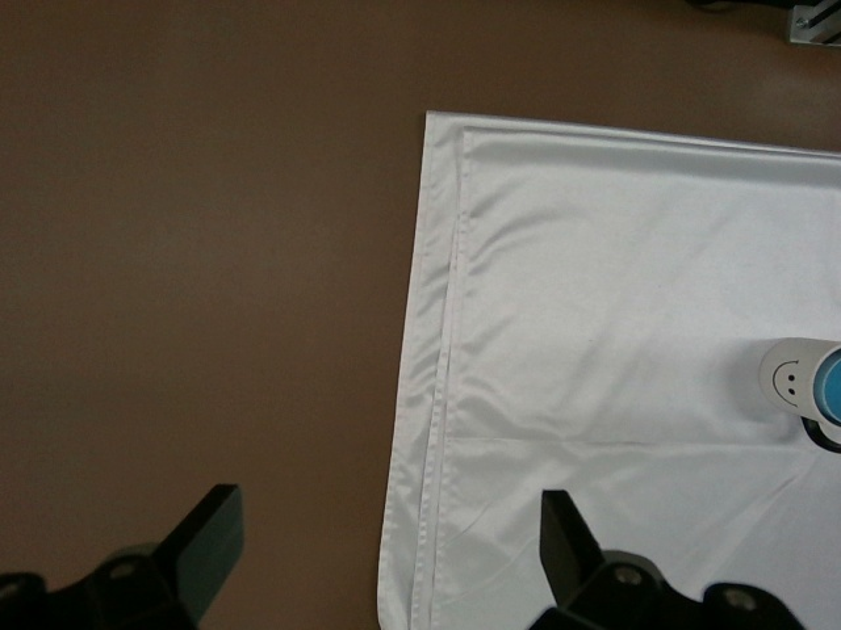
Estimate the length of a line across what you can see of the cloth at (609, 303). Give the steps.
Physical span ≈ 49.2 cm
Edge pixels: (609, 129), (609, 547)
Apparent span = 547 − 129 = 418 px
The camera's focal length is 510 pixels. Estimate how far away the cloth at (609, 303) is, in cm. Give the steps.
Distance = focal length × physical span ÷ apparent span = 510 × 49.2 ÷ 418 = 60.0 cm
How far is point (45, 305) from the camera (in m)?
0.58
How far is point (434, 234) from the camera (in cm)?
58.6
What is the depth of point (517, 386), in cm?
59.6
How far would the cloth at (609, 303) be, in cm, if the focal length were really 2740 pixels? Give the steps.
Distance = focal length × physical span ÷ apparent span = 2740 × 49.2 ÷ 418 = 322.5 cm
